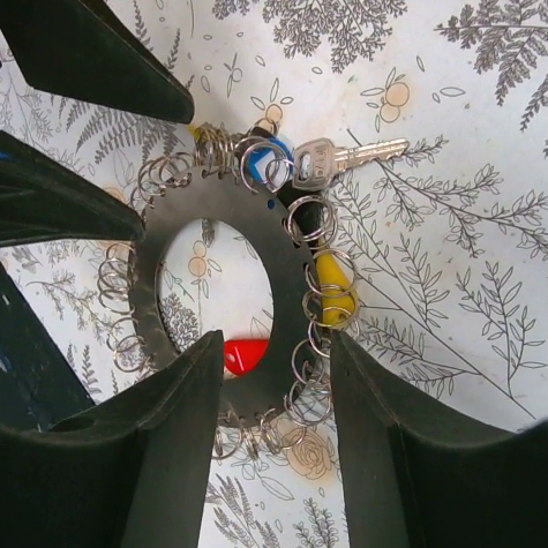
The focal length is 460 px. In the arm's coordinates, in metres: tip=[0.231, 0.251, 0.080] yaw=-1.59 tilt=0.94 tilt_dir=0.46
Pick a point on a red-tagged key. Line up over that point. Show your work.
Red-tagged key: pixel (245, 352)
Going straight down, the gripper lands at: (353, 316)
Gap right in the picture ≈ -0.059 m
Gap up in the picture ≈ -0.023 m
Picture right, in the arm's axes = (cos(yaw), sin(yaw)) = (cos(-1.59), sin(-1.59)) = (-0.019, -1.000)
Picture up, in the arm's axes = (-sin(yaw), cos(yaw)) = (1.000, -0.019)
Move = gap right * picture right + gap up * picture up = -0.059 * (-0.019, -1.000) + (-0.023) * (1.000, -0.019) = (-0.022, 0.059) m
Goal = tip + move = (0.231, 0.251) + (-0.022, 0.059) = (0.209, 0.310) m
Length of the move = sqrt((-0.022)^2 + 0.059^2) = 0.063 m
Lined up before the move (within 0.02 m)? 0.063 >= 0.02, so no
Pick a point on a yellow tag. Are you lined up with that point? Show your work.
Yellow tag: pixel (331, 274)
Going straight down, the gripper lands at: (353, 316)
Gap right in the picture ≈ -0.009 m
Gap up in the picture ≈ 0.019 m
Picture right, in the arm's axes = (cos(yaw), sin(yaw)) = (cos(-1.59), sin(-1.59)) = (-0.019, -1.000)
Picture up, in the arm's axes = (-sin(yaw), cos(yaw)) = (1.000, -0.019)
Move = gap right * picture right + gap up * picture up = -0.009 * (-0.019, -1.000) + 0.019 * (1.000, -0.019) = (0.019, 0.009) m
Goal = tip + move = (0.231, 0.251) + (0.019, 0.009) = (0.250, 0.260) m
Length of the move = sqrt(0.019^2 + 0.009^2) = 0.021 m
Lined up (within 0.02 m)? 0.021 >= 0.02, so no
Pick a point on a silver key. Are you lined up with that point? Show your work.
Silver key: pixel (318, 160)
Going straight down, the gripper lands at: (353, 316)
Gap right in the picture ≈ -0.018 m
Gap up in the picture ≈ 0.071 m
Picture right, in the arm's axes = (cos(yaw), sin(yaw)) = (cos(-1.59), sin(-1.59)) = (-0.019, -1.000)
Picture up, in the arm's axes = (-sin(yaw), cos(yaw)) = (1.000, -0.019)
Move = gap right * picture right + gap up * picture up = -0.018 * (-0.019, -1.000) + 0.071 * (1.000, -0.019) = (0.071, 0.017) m
Goal = tip + move = (0.231, 0.251) + (0.071, 0.017) = (0.302, 0.268) m
Length of the move = sqrt(0.071^2 + 0.017^2) = 0.073 m
Lined up (within 0.02 m)? 0.073 >= 0.02, so no
